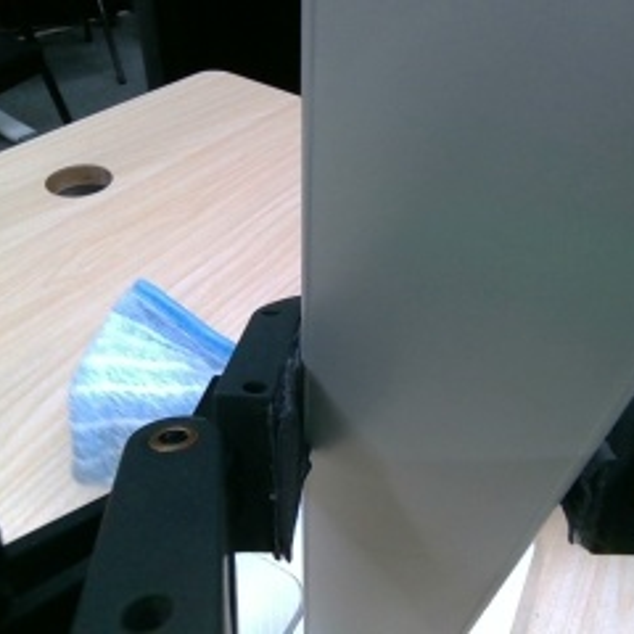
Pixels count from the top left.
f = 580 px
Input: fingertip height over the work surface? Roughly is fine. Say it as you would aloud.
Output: Seven inches
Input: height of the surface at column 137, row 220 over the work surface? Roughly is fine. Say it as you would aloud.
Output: Zero inches
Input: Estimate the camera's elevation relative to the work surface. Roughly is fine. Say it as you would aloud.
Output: Ten inches
